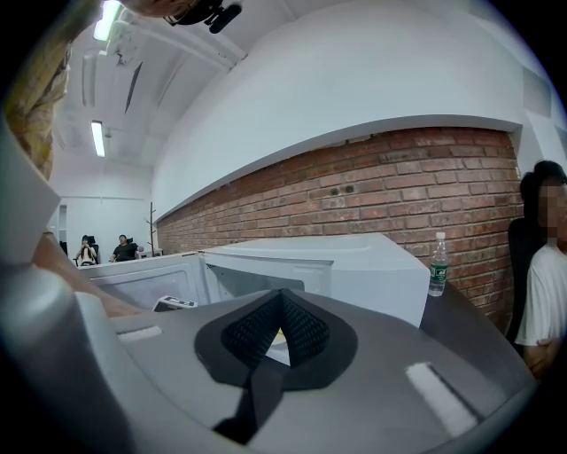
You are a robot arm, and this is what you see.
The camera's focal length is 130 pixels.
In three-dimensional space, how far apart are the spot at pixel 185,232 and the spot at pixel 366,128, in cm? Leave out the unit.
205.1
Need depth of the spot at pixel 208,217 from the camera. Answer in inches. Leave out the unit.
46.7
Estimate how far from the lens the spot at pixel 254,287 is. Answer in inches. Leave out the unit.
19.0
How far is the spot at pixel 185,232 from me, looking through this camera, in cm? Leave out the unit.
153.6
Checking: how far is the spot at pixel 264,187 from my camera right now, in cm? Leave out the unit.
82.0
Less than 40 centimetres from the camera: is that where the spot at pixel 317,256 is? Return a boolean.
true
